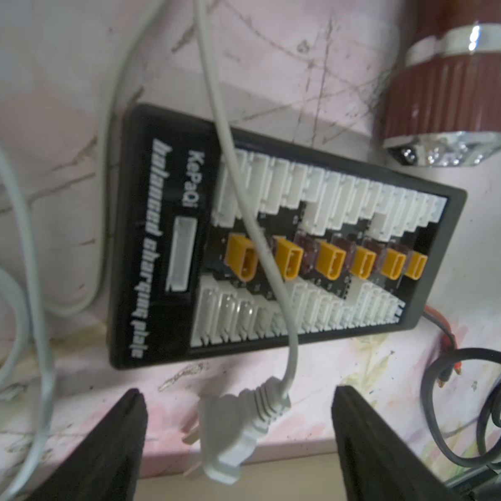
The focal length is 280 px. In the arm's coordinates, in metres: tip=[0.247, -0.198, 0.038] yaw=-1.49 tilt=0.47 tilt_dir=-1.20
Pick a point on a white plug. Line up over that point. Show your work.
White plug: at (235, 420)
Going straight down, the gripper lands at: (212, 353)
Error right in the picture ≈ 0.002 m
Error up in the picture ≈ -0.016 m
Picture right, in the arm's axes = (cos(yaw), sin(yaw)) = (cos(-1.49), sin(-1.49)) = (0.081, -0.997)
Picture up, in the arm's axes = (-sin(yaw), cos(yaw)) = (0.997, 0.081)
Move = error right * picture right + error up * picture up = 0.002 * (0.081, -0.997) + (-0.016) * (0.997, 0.081) = (-0.016, -0.003) m
Target = tip + move = (0.247, -0.198) + (-0.016, -0.003) = (0.231, -0.201) m
Length of the move = sqrt((-0.016)^2 + (-0.003)^2) = 0.016 m
Already lined up (within 0.02 m)? 0.016 < 0.02, so yes
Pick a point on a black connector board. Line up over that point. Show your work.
Black connector board: at (366, 221)
Going straight down, the gripper lands at: (212, 353)
Error right in the picture ≈ 0.059 m
Error up in the picture ≈ 0.049 m
Picture right, in the arm's axes = (cos(yaw), sin(yaw)) = (cos(-1.49), sin(-1.49)) = (0.081, -0.997)
Picture up, in the arm's axes = (-sin(yaw), cos(yaw)) = (0.997, 0.081)
Move = error right * picture right + error up * picture up = 0.059 * (0.081, -0.997) + 0.049 * (0.997, 0.081) = (0.054, -0.055) m
Target = tip + move = (0.247, -0.198) + (0.054, -0.055) = (0.301, -0.253) m
Length of the move = sqrt(0.054^2 + (-0.055)^2) = 0.077 m
Already lined up (within 0.02 m)? 0.077 >= 0.02, so no
